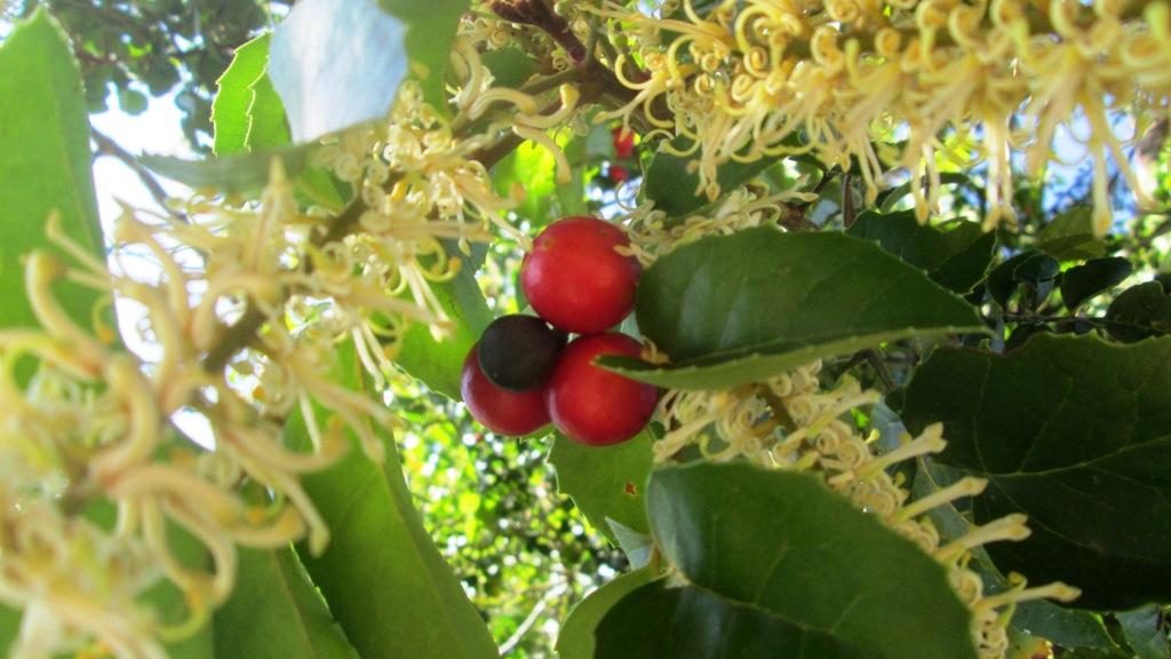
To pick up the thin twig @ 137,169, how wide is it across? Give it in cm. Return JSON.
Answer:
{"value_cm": 0.3}
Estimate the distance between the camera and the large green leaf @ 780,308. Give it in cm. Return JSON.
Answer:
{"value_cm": 21.7}
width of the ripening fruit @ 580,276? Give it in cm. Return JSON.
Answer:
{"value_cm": 1.8}
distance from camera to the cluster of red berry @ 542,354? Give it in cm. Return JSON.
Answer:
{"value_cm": 24.3}
